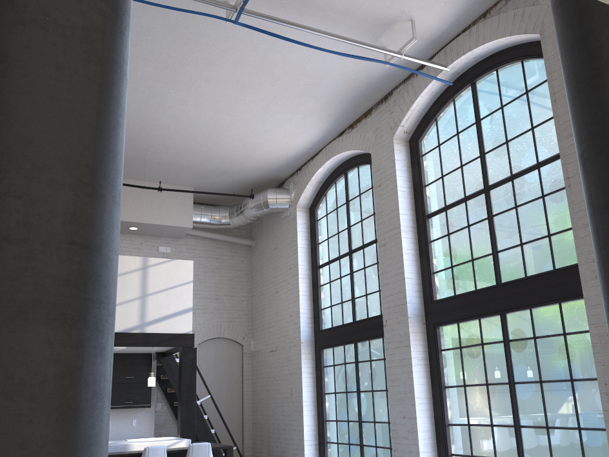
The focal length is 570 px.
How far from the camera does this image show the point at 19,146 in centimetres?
159

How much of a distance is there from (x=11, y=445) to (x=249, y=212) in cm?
944

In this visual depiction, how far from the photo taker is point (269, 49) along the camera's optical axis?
6.84 metres

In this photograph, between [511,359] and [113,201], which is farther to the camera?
[511,359]

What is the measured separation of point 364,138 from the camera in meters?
8.35

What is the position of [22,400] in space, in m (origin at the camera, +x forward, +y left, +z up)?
(1.42, 0.70, -0.43)

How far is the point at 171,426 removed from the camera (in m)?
10.5

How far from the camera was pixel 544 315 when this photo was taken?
5.55 meters

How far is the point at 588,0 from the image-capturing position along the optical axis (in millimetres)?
3409

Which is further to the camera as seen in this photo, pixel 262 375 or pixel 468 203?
pixel 262 375

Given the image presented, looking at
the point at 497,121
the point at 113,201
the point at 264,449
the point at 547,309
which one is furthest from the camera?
the point at 264,449

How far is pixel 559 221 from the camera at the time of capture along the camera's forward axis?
18.1ft

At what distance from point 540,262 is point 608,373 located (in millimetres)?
1388

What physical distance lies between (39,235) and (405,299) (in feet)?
19.5

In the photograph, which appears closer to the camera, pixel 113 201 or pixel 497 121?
pixel 113 201

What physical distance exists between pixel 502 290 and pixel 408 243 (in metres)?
1.57

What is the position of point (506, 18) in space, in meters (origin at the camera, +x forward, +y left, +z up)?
(5.98, -2.11, 2.19)

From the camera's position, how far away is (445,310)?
267 inches

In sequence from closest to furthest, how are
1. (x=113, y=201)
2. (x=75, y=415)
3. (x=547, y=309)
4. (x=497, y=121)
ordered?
(x=75, y=415) < (x=113, y=201) < (x=547, y=309) < (x=497, y=121)

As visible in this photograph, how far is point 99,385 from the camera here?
1606mm

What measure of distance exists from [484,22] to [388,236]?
9.25 ft

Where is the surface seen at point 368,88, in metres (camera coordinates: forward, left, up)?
(7.76, -0.86, 1.89)

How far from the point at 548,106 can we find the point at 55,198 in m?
5.36
